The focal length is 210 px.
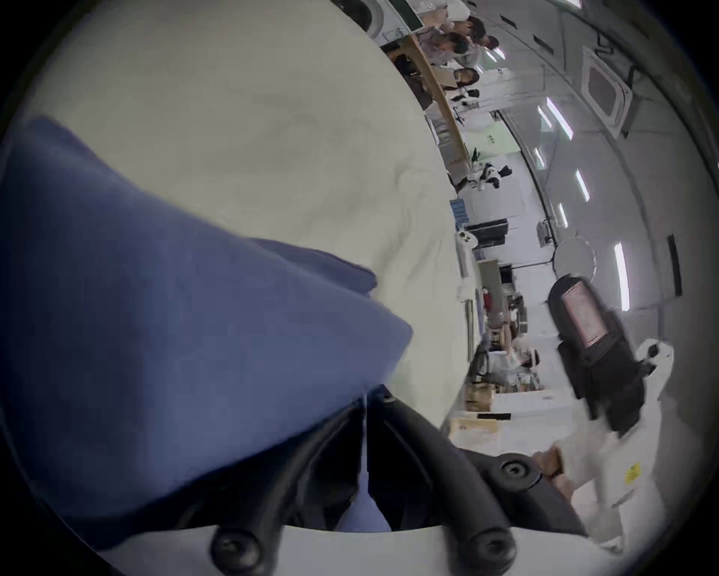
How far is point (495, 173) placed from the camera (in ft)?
9.702

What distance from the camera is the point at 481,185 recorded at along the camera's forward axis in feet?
10.276

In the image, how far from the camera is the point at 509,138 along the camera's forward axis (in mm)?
3254

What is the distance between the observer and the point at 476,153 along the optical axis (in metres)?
2.916

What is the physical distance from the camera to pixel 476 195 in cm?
399.9

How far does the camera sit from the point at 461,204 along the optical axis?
0.668m

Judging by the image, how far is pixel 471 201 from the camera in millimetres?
4083

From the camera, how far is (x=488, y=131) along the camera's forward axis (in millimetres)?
3502
